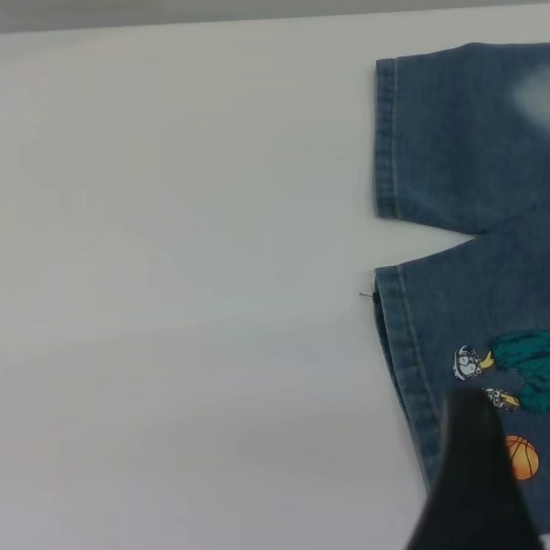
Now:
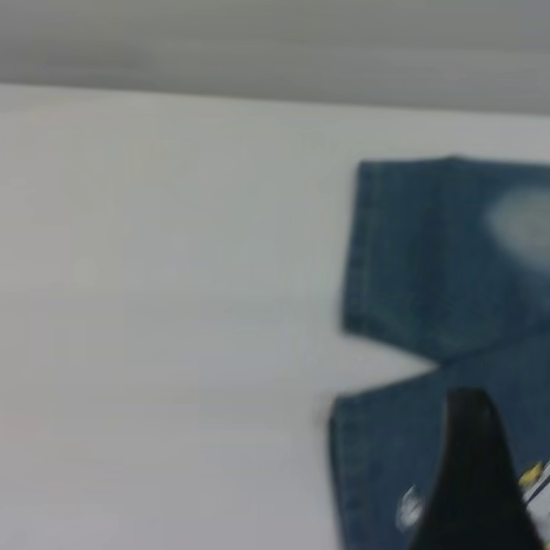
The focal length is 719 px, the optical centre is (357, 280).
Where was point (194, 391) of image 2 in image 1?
[237, 280]
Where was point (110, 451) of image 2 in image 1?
[160, 339]
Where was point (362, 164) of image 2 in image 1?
[378, 63]
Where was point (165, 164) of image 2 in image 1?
[186, 85]
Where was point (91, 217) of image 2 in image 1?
[120, 138]
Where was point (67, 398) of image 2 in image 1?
[114, 296]
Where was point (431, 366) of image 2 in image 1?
[471, 238]
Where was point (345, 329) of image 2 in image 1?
[380, 215]
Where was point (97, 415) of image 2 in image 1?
[144, 308]
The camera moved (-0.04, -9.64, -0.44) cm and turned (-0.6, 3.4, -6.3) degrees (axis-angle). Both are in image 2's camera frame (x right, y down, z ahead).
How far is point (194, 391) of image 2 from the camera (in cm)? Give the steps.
Same point in image 1: (237, 280)
Lens distortion: small
Without the rotation = (237, 280) rotated by (0.6, -3.4, 6.3) degrees = (194, 257)
Disparity in y = 257 - 391 = -134 px
Pixels from centre = 257 - 280 = -23 px
Depth = (focal length * move down - pixels from centre * move ahead) / disparity = (719 * (-9.64) - (-23) * (-0.44)) / (-134) = (-6931.16 - 10.12) / (-134) = -6941.28 / (-134) = 51.8 cm
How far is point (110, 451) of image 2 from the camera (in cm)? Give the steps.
Same point in image 1: (160, 339)
Lens distortion: small
Without the rotation = (160, 339) rotated by (0.6, -3.4, 6.3) degrees = (109, 308)
Disparity in y = 308 - 451 = -143 px
Pixels from centre = 308 - 280 = 28 px
Depth = (focal length * move down - pixels from centre * move ahead) / disparity = (719 * (-9.64) - 28 * (-0.44)) / (-143) = (-6931.16 - (-12.32)) / (-143) = -6918.84 / (-143) = 48.4 cm
